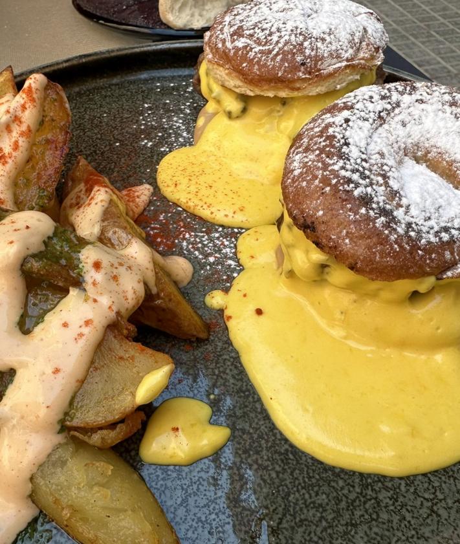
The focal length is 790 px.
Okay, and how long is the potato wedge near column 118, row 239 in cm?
around 7.3 cm
